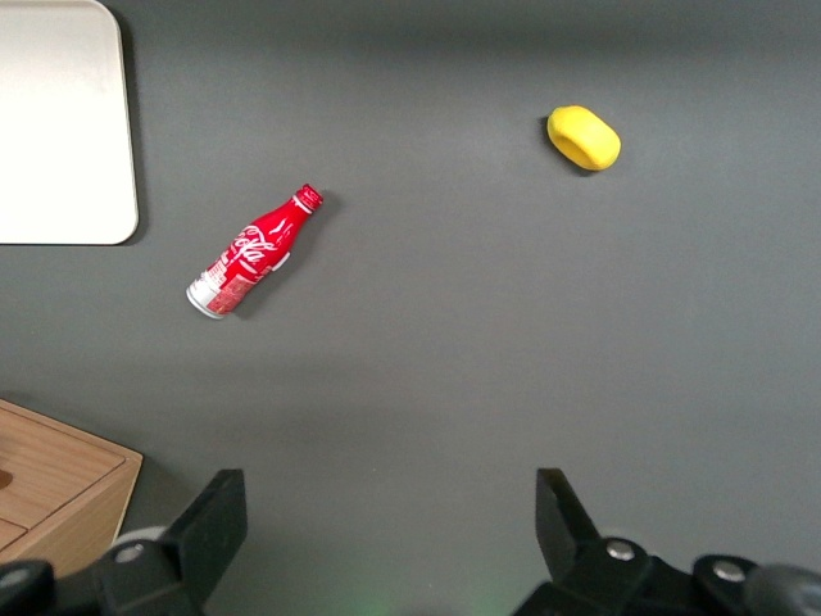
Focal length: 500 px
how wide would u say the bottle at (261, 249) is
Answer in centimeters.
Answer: about 5.4 centimeters
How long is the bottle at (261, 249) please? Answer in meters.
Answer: about 0.192 meters
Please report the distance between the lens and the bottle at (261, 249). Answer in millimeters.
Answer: about 537 millimeters
